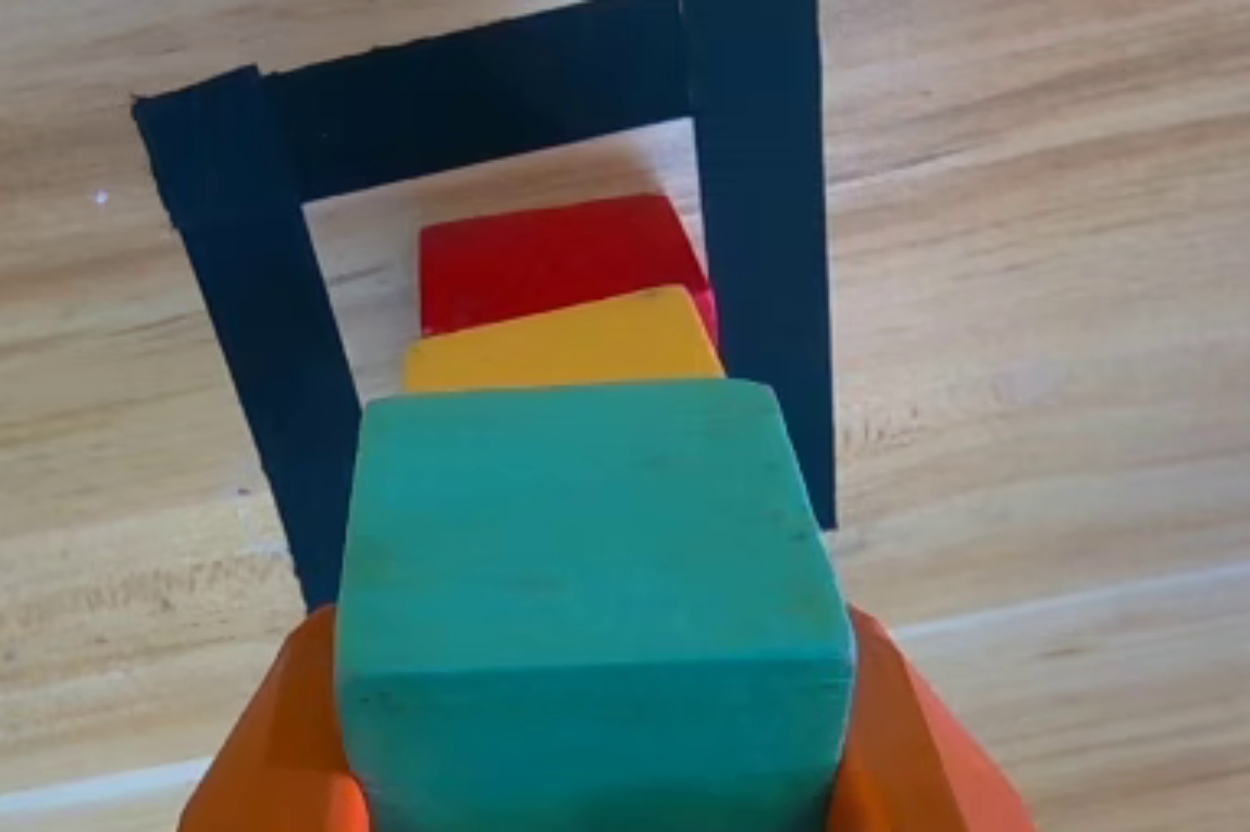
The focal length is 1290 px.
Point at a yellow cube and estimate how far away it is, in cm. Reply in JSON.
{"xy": [562, 350], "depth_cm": 16.2}
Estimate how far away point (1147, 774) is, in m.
0.29
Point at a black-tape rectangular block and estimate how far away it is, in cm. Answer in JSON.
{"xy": [471, 89], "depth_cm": 19.3}
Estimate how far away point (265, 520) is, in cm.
23.5
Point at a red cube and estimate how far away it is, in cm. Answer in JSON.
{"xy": [556, 259], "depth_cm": 18.9}
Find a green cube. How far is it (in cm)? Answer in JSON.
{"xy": [582, 654], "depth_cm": 10.3}
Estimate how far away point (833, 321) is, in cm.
21.9
